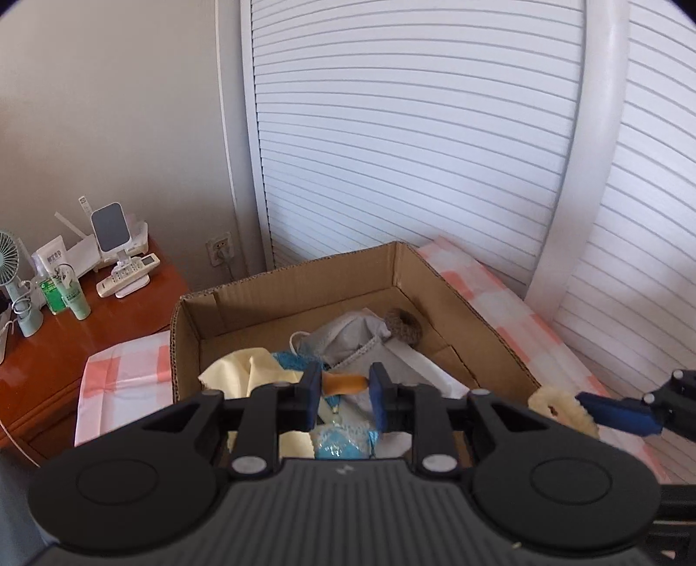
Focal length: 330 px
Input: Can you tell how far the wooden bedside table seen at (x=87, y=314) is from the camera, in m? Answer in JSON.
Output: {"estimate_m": 0.445}
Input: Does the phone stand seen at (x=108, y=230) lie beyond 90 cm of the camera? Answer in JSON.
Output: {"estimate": false}
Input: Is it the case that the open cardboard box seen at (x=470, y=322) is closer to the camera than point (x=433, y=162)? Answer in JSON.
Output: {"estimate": true}
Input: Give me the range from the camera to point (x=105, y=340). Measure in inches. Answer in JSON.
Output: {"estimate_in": 16.1}
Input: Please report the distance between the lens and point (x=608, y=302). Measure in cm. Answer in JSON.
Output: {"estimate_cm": 30.7}
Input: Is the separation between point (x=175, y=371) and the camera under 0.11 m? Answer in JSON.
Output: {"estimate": false}
